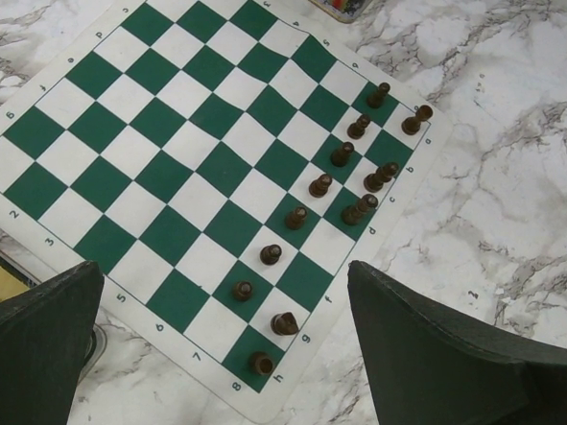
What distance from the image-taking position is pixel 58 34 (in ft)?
1.199

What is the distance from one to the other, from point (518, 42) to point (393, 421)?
0.498 meters

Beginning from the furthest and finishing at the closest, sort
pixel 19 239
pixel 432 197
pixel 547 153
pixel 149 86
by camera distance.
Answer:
1. pixel 547 153
2. pixel 432 197
3. pixel 149 86
4. pixel 19 239

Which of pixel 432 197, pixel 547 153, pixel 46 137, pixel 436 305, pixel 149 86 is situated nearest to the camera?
pixel 436 305

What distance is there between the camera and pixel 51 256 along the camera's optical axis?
308mm

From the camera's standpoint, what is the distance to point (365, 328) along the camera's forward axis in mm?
133

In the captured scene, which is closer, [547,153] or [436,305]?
[436,305]

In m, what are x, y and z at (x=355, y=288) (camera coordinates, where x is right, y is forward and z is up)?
(0.024, 0.143, -0.026)

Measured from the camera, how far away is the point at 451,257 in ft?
1.264

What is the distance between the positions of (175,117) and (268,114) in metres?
0.085

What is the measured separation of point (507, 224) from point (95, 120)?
0.388 metres

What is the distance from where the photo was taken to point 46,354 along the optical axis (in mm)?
100

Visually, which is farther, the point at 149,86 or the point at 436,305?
the point at 149,86

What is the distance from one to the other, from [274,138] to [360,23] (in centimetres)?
16.8

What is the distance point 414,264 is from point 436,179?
0.284 ft

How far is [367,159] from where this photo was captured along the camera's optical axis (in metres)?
0.395

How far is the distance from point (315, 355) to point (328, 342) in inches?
0.59

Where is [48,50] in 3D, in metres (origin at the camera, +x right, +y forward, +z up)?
(-0.214, 0.359, 0.148)

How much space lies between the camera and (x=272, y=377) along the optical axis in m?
0.320

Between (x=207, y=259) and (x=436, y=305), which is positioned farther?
(x=207, y=259)

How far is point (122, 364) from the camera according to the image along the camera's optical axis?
0.982 feet

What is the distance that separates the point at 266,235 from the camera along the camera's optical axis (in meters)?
0.352

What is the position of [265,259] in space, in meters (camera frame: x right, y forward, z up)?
(-0.016, 0.339, -0.038)
